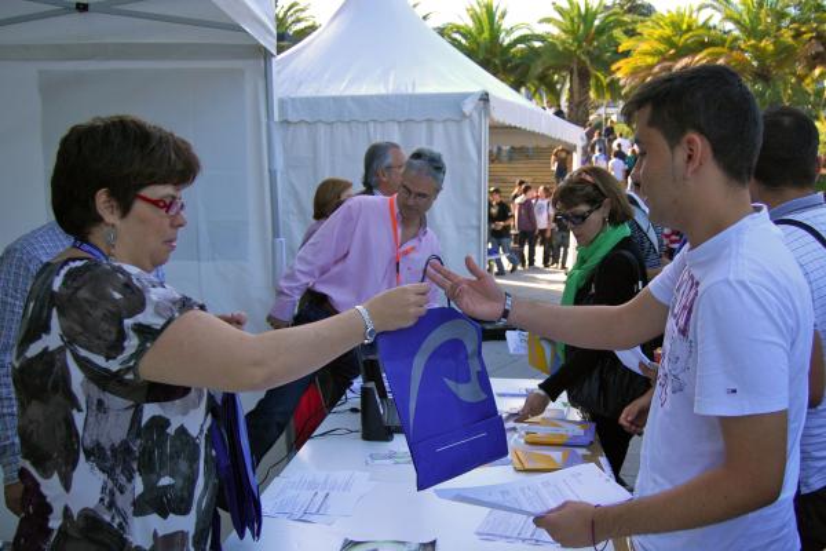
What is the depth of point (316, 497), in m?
2.061
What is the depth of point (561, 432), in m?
2.492
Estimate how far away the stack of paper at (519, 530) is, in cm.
184.3
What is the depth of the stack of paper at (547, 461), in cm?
226.0
